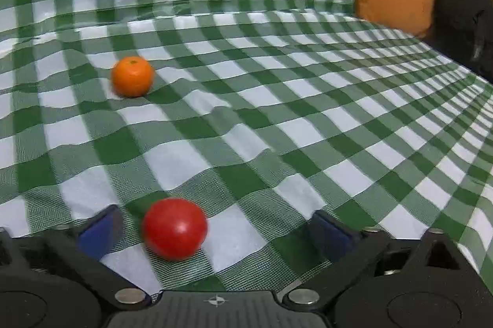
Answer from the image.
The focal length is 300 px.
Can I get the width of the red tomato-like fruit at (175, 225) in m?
0.029
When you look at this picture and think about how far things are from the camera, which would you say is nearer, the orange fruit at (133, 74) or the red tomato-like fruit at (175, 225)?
red tomato-like fruit
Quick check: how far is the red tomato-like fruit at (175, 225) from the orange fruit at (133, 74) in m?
0.152
